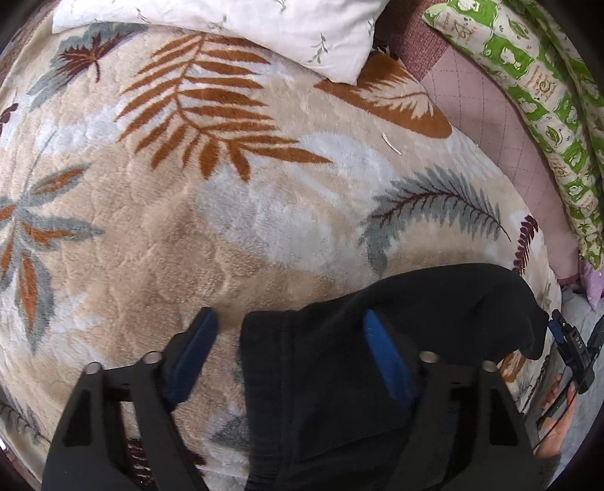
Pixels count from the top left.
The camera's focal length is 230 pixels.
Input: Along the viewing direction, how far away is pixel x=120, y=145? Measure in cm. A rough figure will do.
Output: around 11 cm
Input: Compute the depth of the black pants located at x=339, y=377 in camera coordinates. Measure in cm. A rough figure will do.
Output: around 11 cm
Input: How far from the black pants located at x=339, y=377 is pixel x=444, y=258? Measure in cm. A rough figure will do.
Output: around 13 cm
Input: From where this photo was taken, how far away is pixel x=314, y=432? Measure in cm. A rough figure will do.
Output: around 10 cm
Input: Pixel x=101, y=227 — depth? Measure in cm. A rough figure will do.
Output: around 10 cm
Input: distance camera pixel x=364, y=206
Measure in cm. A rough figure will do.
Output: around 15 cm
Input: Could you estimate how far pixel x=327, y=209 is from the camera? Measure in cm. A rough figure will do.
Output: around 14 cm
